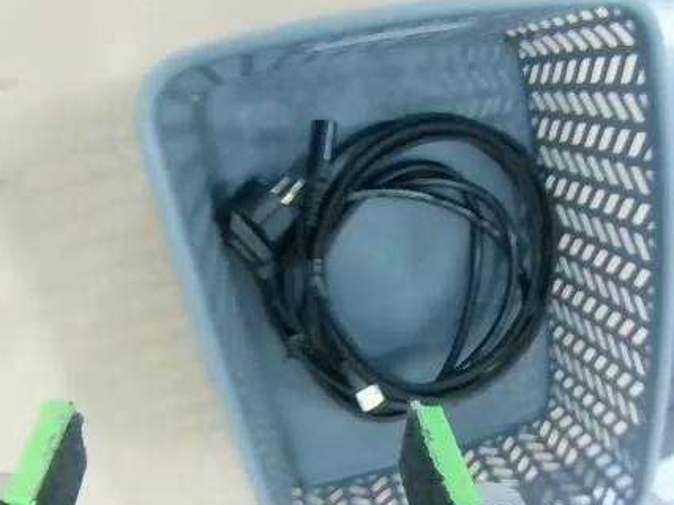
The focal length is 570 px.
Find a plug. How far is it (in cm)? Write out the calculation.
Location: (262, 215)
Opposite edges: (226, 218), (292, 232)
Apparent size = √((292 − 226)² + (232 − 218)²) = 67 px
Actual size ≈ 3.7 cm
Depth = focal length × actual size ÷ apparent size = 570 × 3.7 ÷ 67 = 31.5 cm
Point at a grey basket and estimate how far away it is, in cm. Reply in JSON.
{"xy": [561, 71], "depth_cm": 28.2}
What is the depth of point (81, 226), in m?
0.324
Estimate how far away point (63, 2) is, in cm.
28.4
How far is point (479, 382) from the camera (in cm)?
33.6
